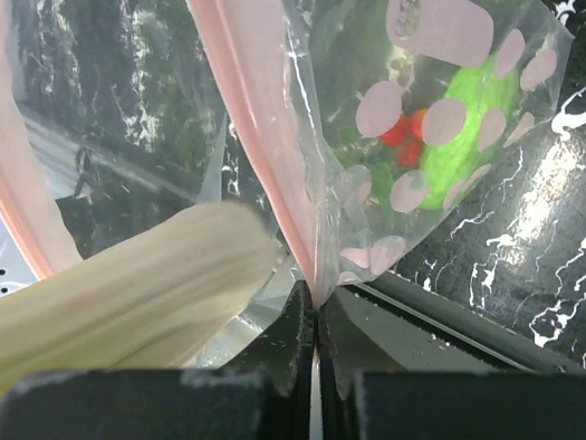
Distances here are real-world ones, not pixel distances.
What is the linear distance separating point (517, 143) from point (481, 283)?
125 millimetres

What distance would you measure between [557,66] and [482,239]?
0.14 metres

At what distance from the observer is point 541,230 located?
32.6 centimetres

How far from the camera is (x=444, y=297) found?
1.297 feet

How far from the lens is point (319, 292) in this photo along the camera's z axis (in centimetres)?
12.7

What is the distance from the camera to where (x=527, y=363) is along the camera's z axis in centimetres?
37.4

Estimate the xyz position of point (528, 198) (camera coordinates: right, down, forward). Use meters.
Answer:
(0.180, -0.017, 0.323)

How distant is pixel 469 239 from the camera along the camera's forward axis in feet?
1.19

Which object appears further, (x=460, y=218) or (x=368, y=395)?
(x=460, y=218)

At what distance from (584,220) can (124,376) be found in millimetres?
354

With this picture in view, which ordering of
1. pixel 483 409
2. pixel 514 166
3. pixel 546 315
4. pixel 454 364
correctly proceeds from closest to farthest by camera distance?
pixel 483 409
pixel 514 166
pixel 546 315
pixel 454 364

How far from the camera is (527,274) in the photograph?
0.34 metres

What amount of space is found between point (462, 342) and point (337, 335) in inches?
13.93

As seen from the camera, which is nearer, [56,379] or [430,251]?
[56,379]

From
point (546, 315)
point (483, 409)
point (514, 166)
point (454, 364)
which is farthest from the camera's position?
point (454, 364)

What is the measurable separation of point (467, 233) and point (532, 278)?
2.49 inches

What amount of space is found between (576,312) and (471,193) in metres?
0.13

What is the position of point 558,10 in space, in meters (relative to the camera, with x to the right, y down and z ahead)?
(0.171, -0.135, 0.273)

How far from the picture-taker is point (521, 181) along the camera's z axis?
1.054ft

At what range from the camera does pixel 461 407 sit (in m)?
0.03

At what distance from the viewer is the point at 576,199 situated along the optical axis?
11.99 inches

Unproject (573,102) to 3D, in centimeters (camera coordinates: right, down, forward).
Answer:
(19.0, -8.0, 28.5)

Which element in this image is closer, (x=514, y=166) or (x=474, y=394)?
(x=474, y=394)
